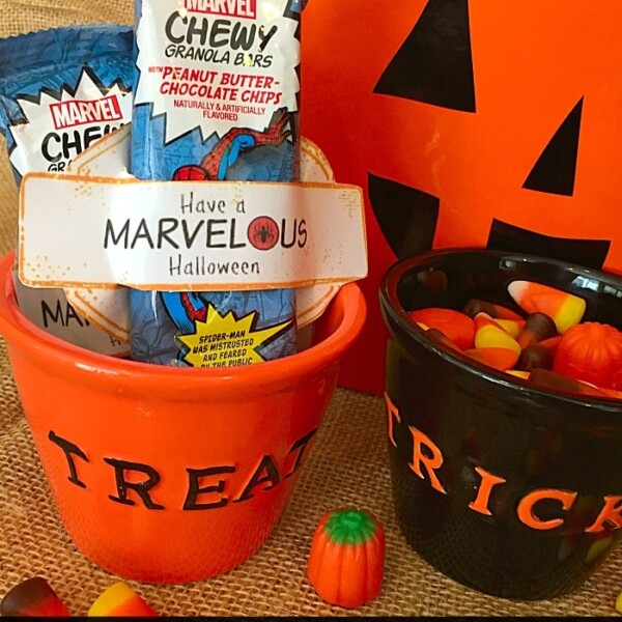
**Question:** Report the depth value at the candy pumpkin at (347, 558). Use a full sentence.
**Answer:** Relative to the camera, the candy pumpkin at (347, 558) sits at a depth of 0.337 meters.

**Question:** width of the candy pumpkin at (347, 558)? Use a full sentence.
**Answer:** A gripper closing on the candy pumpkin at (347, 558) needs an opening of about 0.020 meters.

